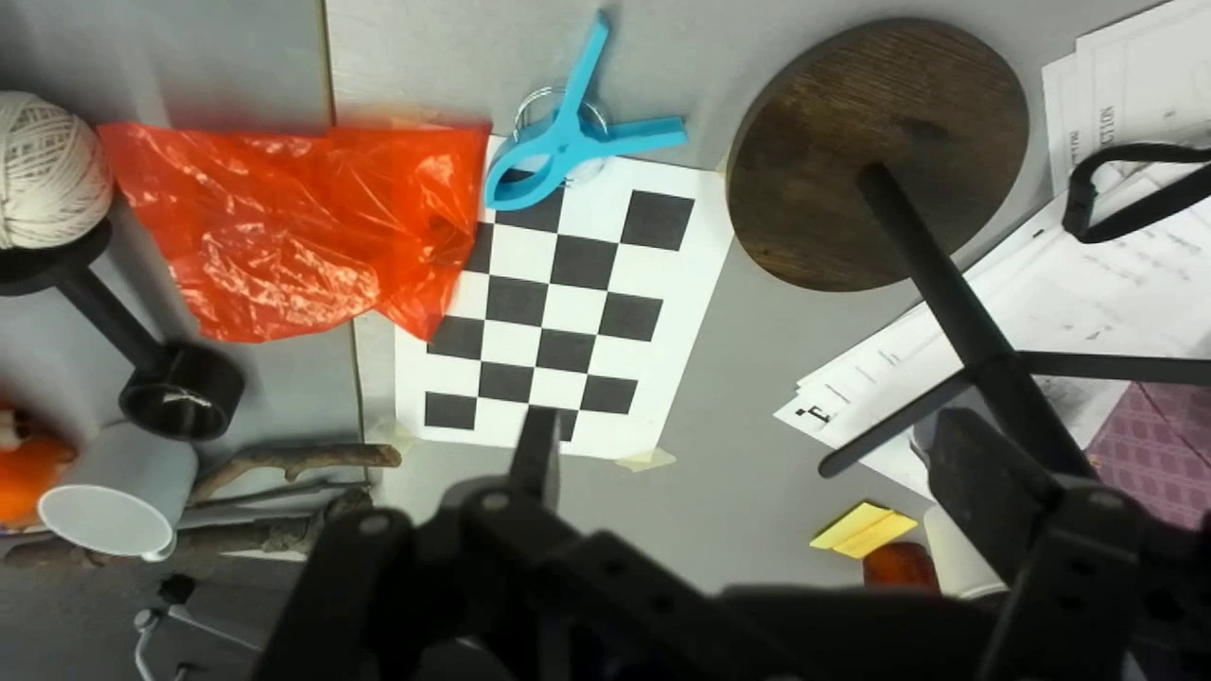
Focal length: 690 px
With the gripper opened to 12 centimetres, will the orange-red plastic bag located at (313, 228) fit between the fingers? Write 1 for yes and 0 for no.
0
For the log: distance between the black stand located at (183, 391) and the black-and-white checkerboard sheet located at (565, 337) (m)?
0.271 metres.
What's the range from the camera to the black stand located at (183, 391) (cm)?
48.8 centimetres.
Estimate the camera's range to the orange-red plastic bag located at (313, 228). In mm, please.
413 millimetres.
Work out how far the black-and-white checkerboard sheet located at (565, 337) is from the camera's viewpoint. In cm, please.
50.1 centimetres.
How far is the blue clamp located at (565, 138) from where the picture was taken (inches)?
15.0 inches.
